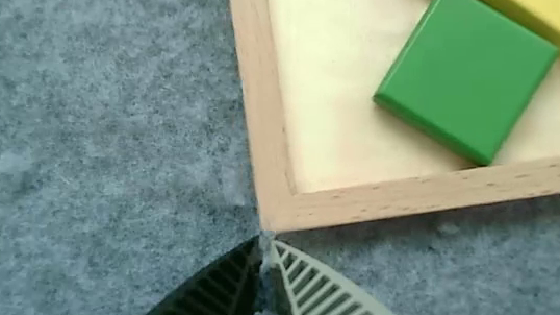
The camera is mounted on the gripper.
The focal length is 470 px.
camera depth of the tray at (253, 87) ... 12.9 centimetres
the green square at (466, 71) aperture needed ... 3.4 centimetres
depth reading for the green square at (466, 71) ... 11.9 centimetres
